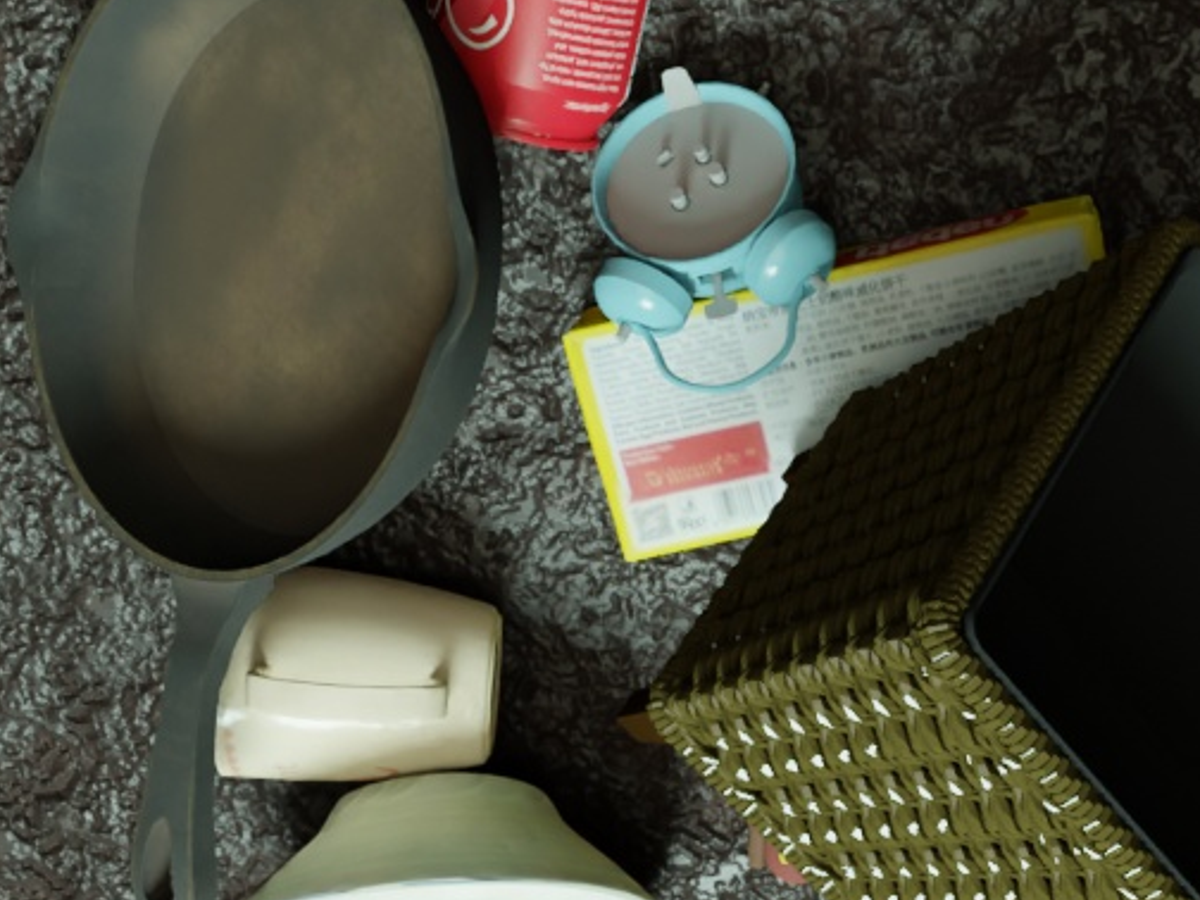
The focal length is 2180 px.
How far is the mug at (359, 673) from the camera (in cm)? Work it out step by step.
Endpoints: (224, 677), (499, 677)
Real size ≈ 10.6 cm
Size in pixels = 499 − 224 = 275 px
Depth = focal length × real size ÷ size in pixels = 2180 × 10.6 ÷ 275 = 84.0 cm
